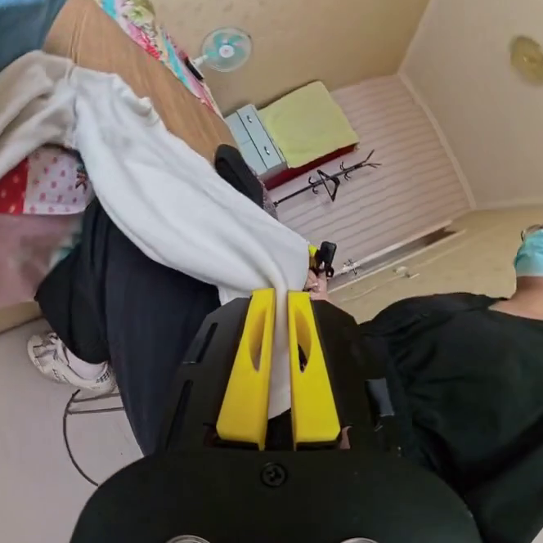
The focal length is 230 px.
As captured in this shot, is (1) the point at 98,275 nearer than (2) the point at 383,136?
Yes

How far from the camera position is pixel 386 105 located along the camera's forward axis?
120.12 inches

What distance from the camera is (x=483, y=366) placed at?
10.26 inches

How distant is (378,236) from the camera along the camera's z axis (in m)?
3.434

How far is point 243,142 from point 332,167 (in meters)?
1.419

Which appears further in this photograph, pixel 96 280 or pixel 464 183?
pixel 464 183

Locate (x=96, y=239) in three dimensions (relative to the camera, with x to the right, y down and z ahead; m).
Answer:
(-0.314, -0.065, 0.348)

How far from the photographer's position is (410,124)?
3.029 m

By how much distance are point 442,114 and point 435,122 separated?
0.936 ft

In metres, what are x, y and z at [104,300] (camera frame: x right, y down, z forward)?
(-0.298, 0.044, 0.349)

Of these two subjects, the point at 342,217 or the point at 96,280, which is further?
the point at 342,217

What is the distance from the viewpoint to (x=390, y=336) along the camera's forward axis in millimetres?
463

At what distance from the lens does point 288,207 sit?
366.1cm

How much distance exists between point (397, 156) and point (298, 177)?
1.669 metres

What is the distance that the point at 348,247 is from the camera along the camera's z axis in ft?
11.658

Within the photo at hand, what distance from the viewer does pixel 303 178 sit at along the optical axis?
3.541 meters

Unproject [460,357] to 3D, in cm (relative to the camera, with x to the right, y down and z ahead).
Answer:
(33.6, 14.5, 30.5)

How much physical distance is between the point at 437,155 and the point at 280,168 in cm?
267.4

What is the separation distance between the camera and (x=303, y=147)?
123.09 inches

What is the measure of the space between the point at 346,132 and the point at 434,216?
6.377 ft

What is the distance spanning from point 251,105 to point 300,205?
174.2cm
